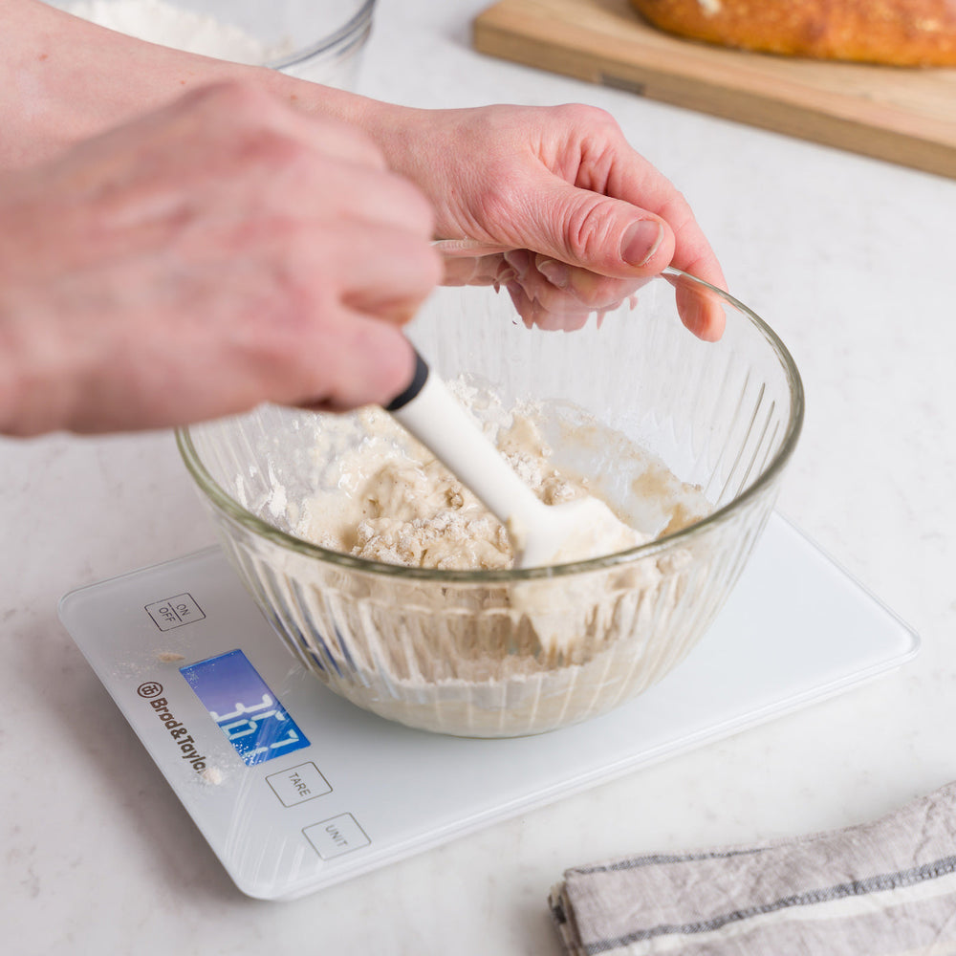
Q1. Tell me how far into the scene the digital kitchen scale sits, measured from the camera. In millimetres, please.
A1. ~468 millimeters

Q2. Give the true size of the digital kitchen scale along its longest axis. In millimetres, please.
A2. ~226 millimeters

